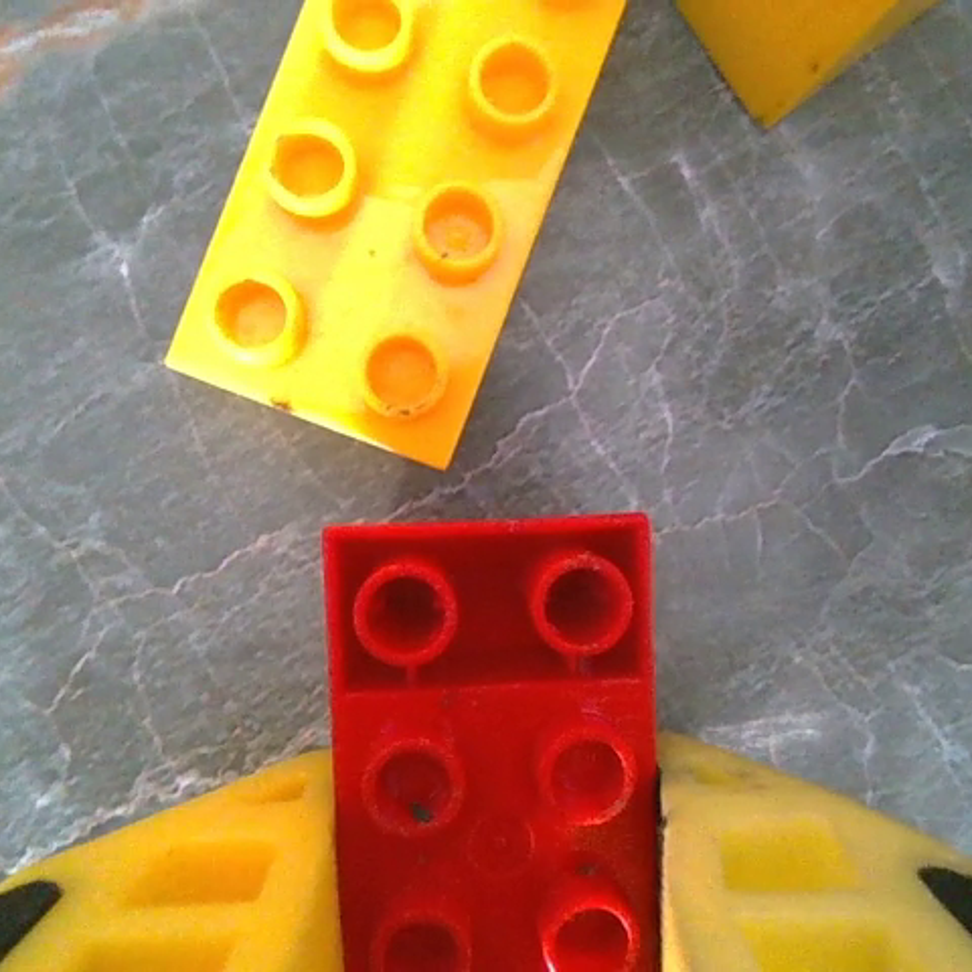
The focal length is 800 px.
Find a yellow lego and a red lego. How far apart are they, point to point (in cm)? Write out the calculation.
Yellow lego: pixel (369, 254), depth ≈ 8.3 cm
Red lego: pixel (495, 642), depth ≈ 7.7 cm
Gap in the image plane ≈ 4.2 cm
Depth gap = 8.3 - 7.7 = 0.6 cm
Total distance = √(gap in the image plane² + depth gap²) = √(4.2² + 0.6²) = 4.2 cm
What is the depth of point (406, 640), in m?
0.073
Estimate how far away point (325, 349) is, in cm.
8.3
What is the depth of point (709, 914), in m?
0.057
